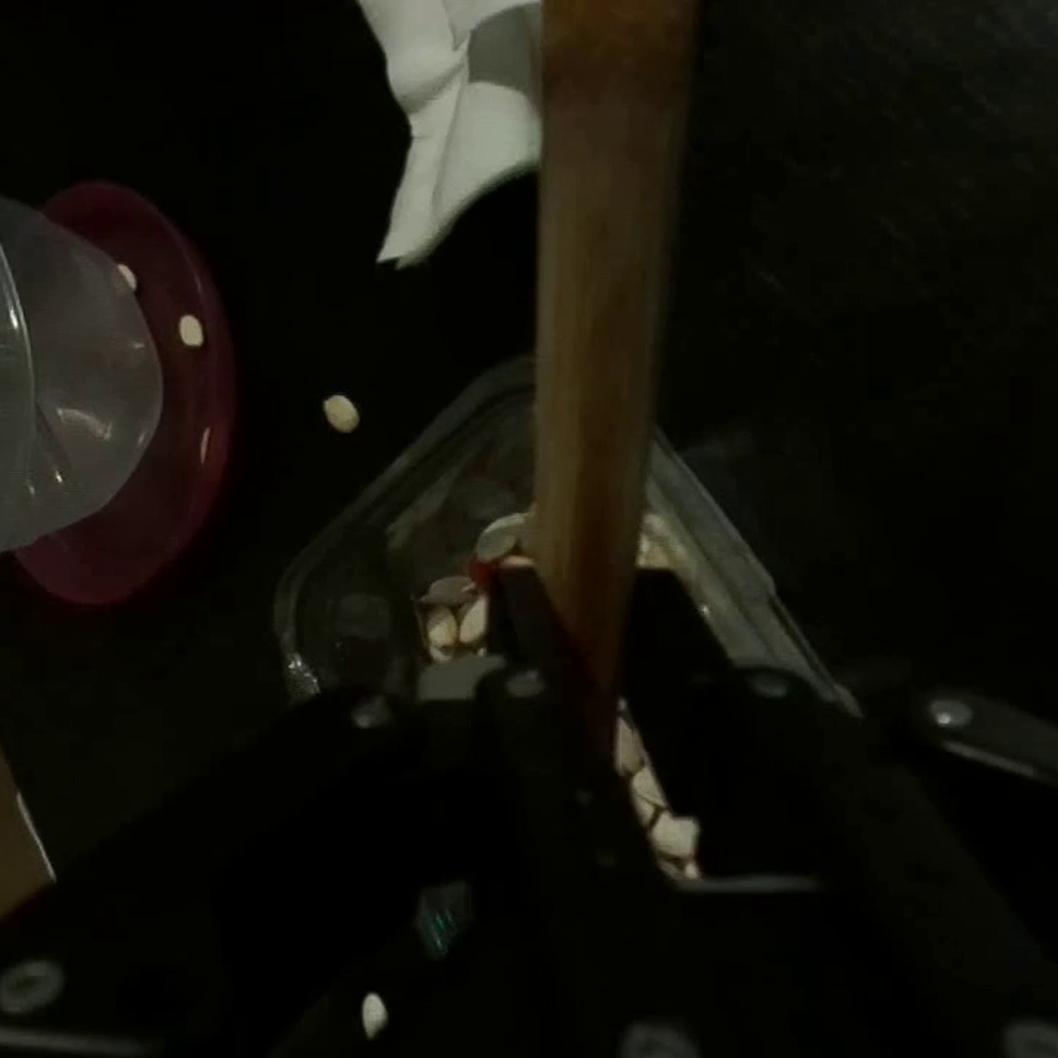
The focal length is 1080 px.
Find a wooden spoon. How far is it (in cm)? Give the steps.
Pixel: (600, 338)
Endpoints: (536, 348), (661, 352)
Apparent size = sqrt((661 - 536)^2 + (352 - 348)^2) = 125 px
Actual size ≈ 1.5 cm
Distance = focal length * actual size / apparent size = 1080 * 1.5 / 125 = 13.0 cm
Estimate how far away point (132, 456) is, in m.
0.47
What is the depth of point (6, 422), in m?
0.38
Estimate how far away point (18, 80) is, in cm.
55.0
